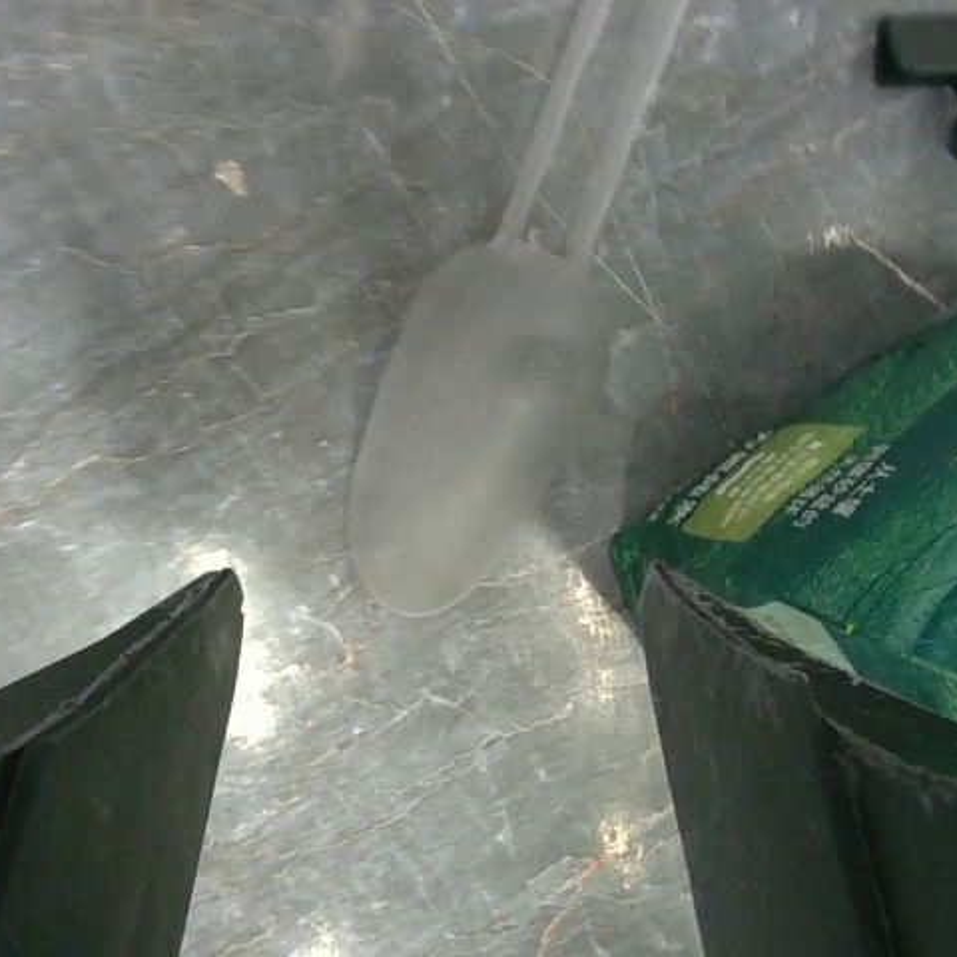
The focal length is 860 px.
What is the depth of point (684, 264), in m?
0.276
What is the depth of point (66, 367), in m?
0.238
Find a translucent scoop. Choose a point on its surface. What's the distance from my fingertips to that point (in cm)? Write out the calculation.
Where the fingertips would meet: at (442, 588), depth ≈ 14.9 cm
Translucent scoop: at (489, 397), depth ≈ 26.9 cm
Forward = object depth − fingertip depth = 26.9 − 14.9 = 12.0 cm
Right of the fingertips ≈ 1.3 cm
Down from the fingertips ≈ -4.4 cm
Total distance = √(forward² + right² + down²) = √(12.0² + 1.3² + (-4.4)²) = 12.8 cm
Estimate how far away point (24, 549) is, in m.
0.246
